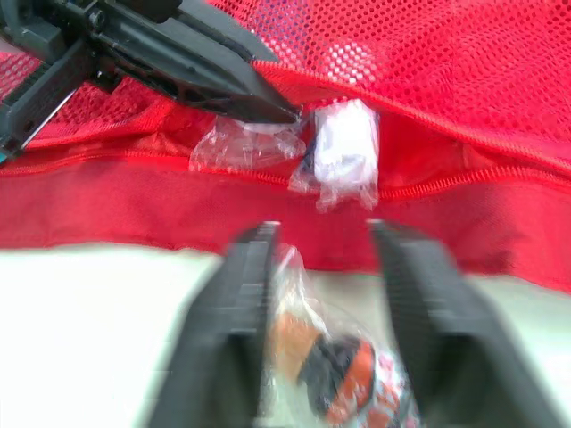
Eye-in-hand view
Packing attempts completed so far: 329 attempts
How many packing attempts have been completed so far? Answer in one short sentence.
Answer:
So far, 329 attempts have been completed.
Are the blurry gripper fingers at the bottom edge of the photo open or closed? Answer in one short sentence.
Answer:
The gripper fingers are open, with a gap between them.
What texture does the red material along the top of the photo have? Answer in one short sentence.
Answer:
It has a mesh texture full of small holes.
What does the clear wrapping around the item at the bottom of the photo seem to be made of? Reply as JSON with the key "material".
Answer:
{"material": "plastic"}
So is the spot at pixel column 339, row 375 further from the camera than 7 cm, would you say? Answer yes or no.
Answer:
yes
